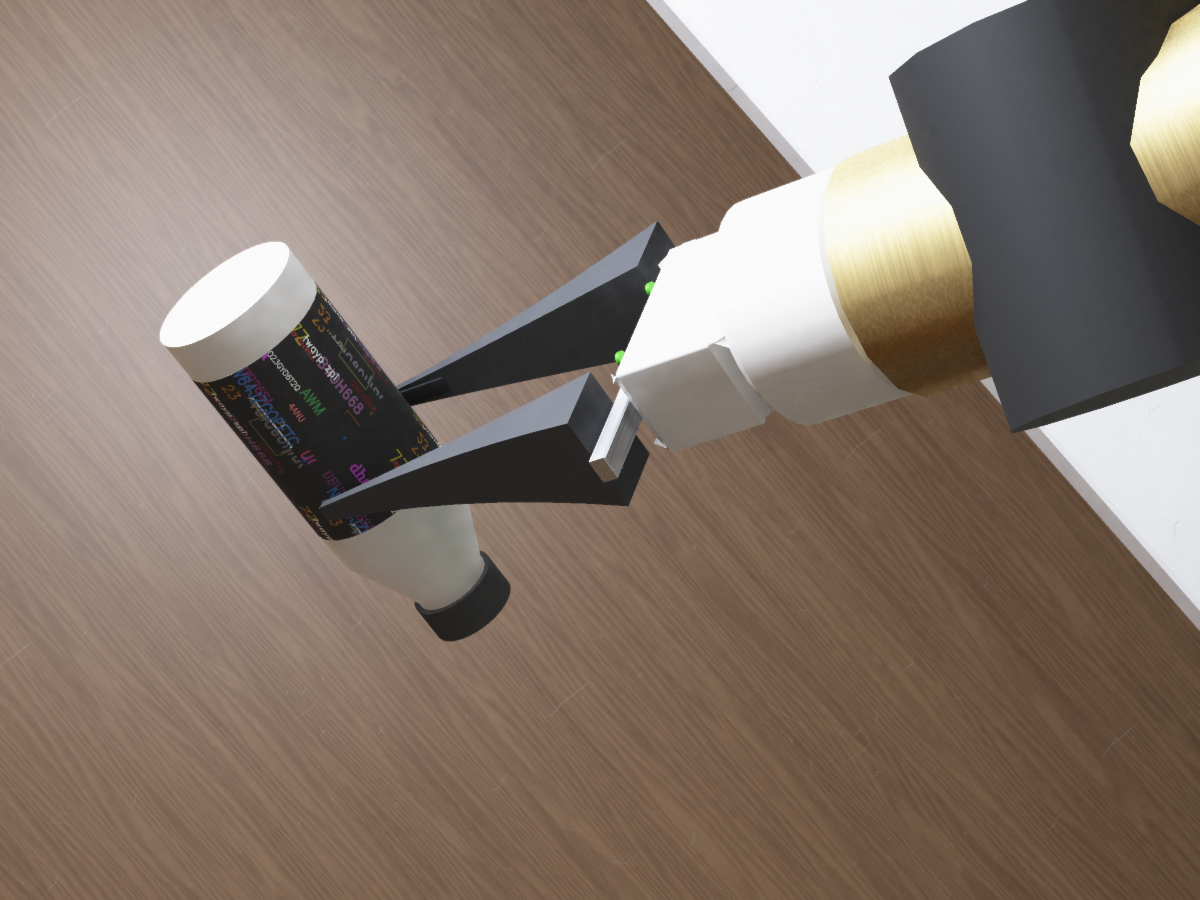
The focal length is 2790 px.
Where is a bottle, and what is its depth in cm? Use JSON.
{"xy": [329, 429], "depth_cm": 87.6}
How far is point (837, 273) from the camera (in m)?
0.768
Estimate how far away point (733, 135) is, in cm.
185.8
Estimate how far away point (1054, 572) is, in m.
1.836
